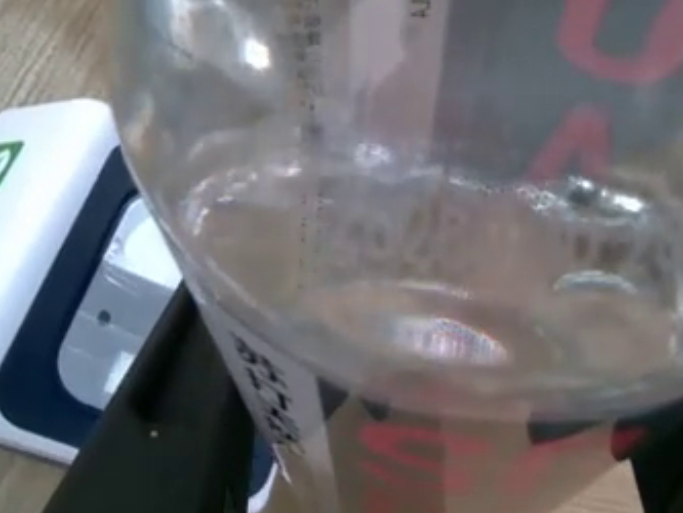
What's the distance from my viewpoint to pixel 74,191 in inches?

7.3 inches.

Is it more than 4 inches from the camera to pixel 11,148? True or false?

True.

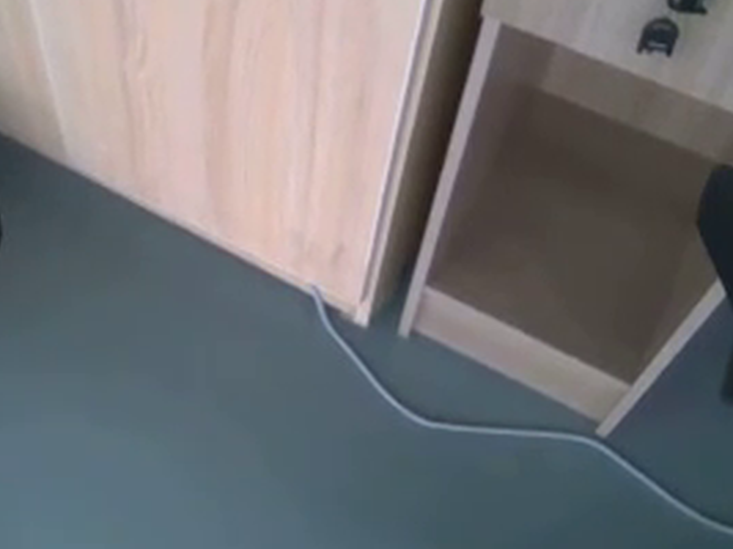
What's the distance from my viewpoint to pixel 544,220 in inches?

45.2 inches.

Is it more than 28 inches from the camera to pixel 193,163? True or false?

True.

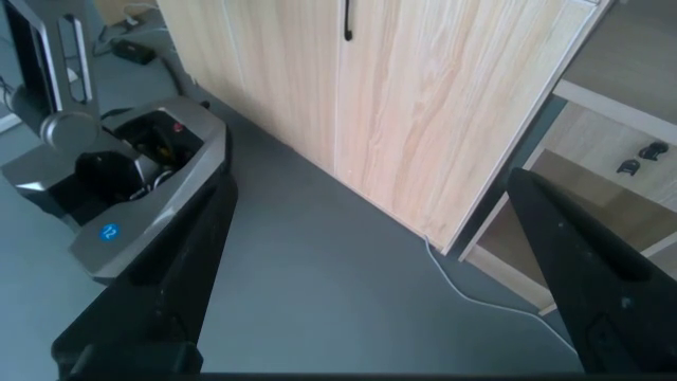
What's the distance from my viewpoint to pixel 280,268 in inches?

42.0 inches.

Is it more than 20 inches from the camera to pixel 244,201? True or false?

True.

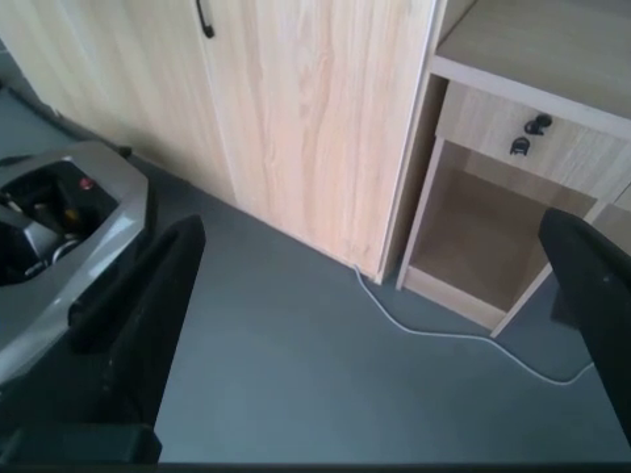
What's the distance from my viewpoint to pixel 134,189 in inches?

40.3 inches.

Is it more than 30 inches from the camera to pixel 132,128? True or false?

True.

